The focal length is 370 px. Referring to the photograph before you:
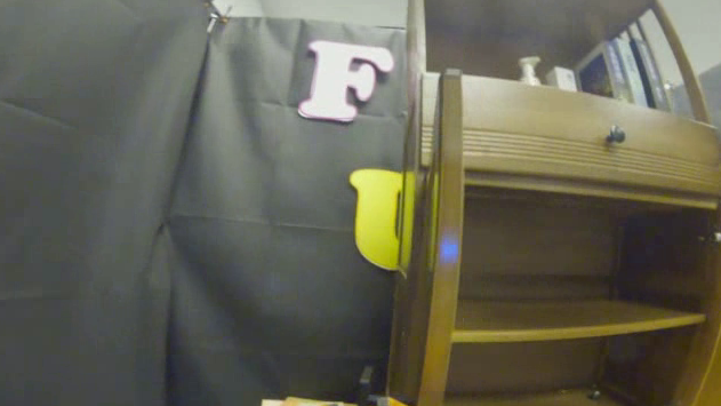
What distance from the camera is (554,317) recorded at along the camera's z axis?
528 millimetres

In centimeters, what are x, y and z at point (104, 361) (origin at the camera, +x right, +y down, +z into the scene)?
(-54.0, 37.1, 55.8)

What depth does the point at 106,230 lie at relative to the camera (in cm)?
64.2

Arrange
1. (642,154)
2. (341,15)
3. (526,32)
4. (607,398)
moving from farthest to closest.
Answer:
1. (341,15)
2. (526,32)
3. (607,398)
4. (642,154)

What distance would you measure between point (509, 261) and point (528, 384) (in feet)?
1.217

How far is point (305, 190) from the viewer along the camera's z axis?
0.997 m

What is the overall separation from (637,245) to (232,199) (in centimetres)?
106.5

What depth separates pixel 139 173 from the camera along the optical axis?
2.493 feet

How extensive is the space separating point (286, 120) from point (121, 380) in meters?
0.902

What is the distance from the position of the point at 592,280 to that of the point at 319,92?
97.8 centimetres

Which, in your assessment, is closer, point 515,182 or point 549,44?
point 515,182

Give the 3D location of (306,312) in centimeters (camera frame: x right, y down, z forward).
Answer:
(-14.4, 33.3, 92.8)

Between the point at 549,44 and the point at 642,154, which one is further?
the point at 549,44

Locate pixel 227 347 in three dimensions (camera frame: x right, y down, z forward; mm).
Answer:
(-367, 448, 888)

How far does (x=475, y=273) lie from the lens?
785 millimetres

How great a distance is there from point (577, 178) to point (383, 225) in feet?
1.932

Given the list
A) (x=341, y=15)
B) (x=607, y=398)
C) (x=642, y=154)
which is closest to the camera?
(x=642, y=154)

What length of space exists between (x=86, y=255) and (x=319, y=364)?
2.205ft

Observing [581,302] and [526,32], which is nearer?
[581,302]

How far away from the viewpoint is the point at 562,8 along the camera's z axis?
68.3 cm

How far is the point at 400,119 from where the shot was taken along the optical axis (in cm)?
104.5

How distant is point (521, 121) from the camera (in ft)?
1.538

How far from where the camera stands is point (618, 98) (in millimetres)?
614
